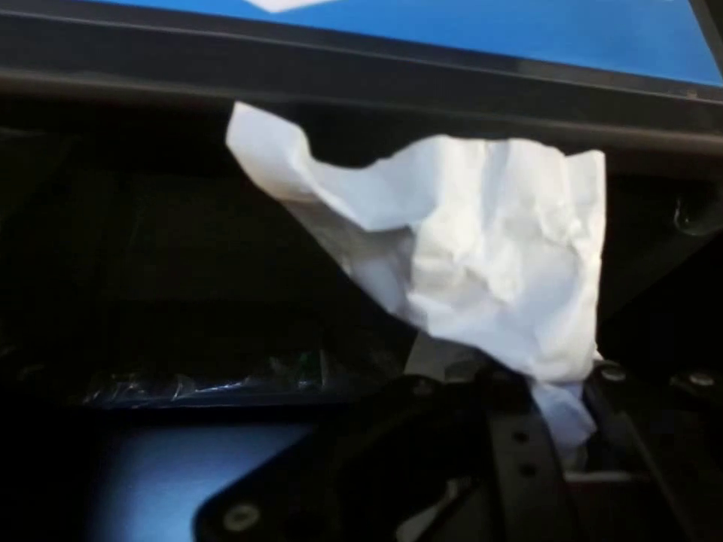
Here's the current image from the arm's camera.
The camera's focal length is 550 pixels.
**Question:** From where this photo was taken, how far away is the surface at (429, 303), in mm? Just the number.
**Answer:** 124

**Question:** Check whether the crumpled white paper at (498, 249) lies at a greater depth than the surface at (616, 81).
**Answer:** No

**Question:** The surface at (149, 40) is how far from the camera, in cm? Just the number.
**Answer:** 13.8

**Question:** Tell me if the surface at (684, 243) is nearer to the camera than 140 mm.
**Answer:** No

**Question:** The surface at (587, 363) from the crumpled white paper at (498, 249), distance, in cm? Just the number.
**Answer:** 3.5

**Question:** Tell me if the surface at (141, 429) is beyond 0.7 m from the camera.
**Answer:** No

